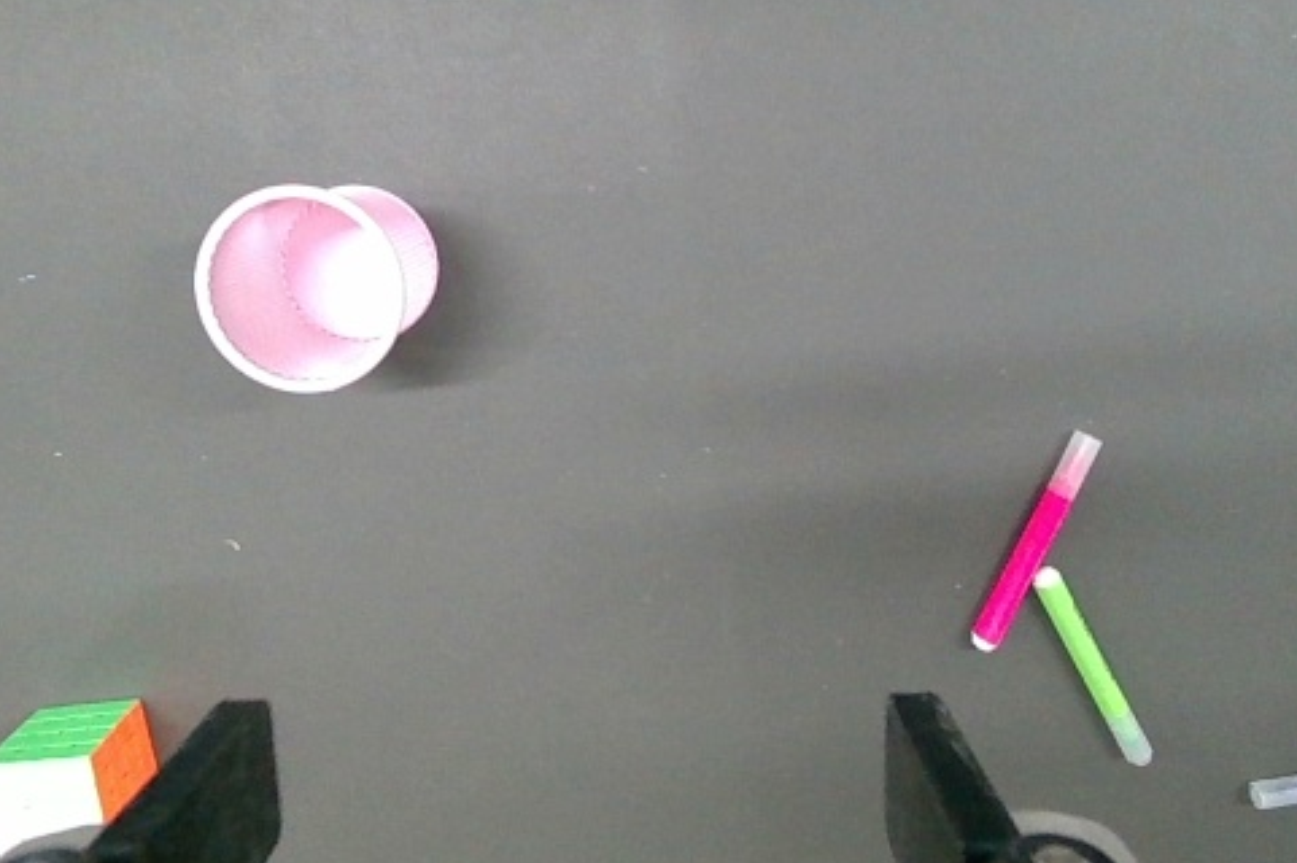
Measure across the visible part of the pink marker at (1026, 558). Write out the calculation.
Physical size ~ 13.2 cm
Edges: (980, 648), (1090, 435)
Size in pixels = sqrt((1090 - 980)**2 + (648 - 435)**2) = 240 px
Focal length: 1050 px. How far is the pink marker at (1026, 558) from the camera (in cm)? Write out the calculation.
Depth = focal length * physical size / size in pixels = 1050 * 13.2 / 240 = 57.8 cm
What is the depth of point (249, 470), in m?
0.567
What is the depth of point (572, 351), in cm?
55.4
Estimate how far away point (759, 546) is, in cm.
57.8
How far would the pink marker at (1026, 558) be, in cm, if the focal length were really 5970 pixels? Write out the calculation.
Depth = focal length * physical size / size in pixels = 5970 * 13.2 / 240 = 328.4 cm
